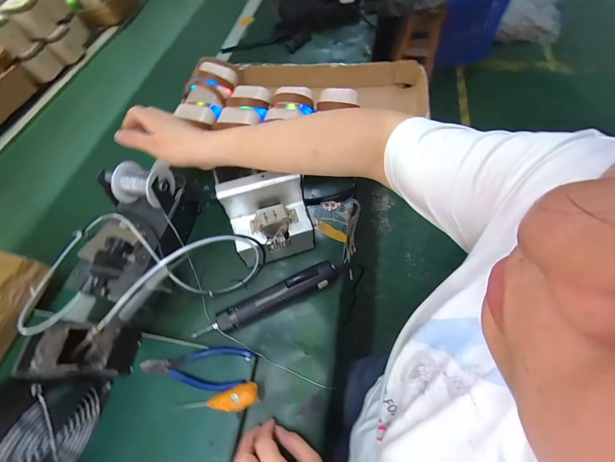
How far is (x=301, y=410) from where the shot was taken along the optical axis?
37.5 centimetres

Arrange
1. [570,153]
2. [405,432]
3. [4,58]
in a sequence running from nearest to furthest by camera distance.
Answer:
[570,153] → [405,432] → [4,58]

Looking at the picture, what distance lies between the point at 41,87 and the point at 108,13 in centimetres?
32.0

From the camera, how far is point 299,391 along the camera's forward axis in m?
0.386

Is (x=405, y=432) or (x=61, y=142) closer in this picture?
(x=405, y=432)

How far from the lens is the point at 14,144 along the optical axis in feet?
2.264

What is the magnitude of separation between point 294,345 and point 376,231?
970 millimetres

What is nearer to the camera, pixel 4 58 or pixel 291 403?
pixel 291 403

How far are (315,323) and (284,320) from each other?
51mm

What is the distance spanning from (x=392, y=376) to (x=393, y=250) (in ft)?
3.224

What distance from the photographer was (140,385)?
37.0 cm

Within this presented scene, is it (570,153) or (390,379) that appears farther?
(390,379)

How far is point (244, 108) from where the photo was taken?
545mm

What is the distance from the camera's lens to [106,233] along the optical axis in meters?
0.420

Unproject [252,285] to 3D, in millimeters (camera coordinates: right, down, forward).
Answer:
(-94, 94, 466)

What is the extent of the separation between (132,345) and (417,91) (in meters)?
0.796

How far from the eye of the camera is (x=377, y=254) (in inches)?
49.17

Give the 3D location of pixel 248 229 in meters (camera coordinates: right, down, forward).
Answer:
(-0.092, -0.002, 0.424)

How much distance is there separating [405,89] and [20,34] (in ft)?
3.210

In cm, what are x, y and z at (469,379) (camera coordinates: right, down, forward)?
(14.1, 12.9, 23.6)

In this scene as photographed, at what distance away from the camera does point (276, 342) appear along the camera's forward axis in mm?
421

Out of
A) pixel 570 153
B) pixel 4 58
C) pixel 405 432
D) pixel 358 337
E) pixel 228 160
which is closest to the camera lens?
pixel 570 153

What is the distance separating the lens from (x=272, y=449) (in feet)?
1.045
